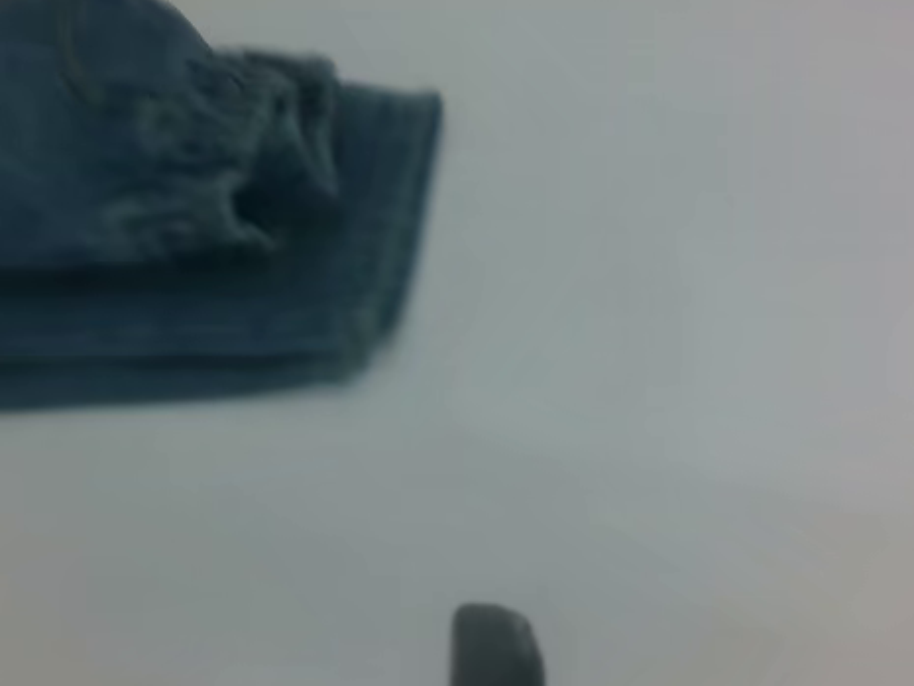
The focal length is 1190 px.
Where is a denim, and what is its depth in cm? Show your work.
Position in the image: (113, 209)
Edges: (57, 406), (198, 32)
Apparent size = √((198 - 57)² + (406 - 32)²) = 400 px
Real size ≈ 20.2 cm
Distance from the camera = focal length · real size / apparent size = 1190 · 20.2 / 400 = 60.1 cm
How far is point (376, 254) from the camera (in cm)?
59.6
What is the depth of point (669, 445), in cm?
54.9
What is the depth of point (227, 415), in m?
0.57
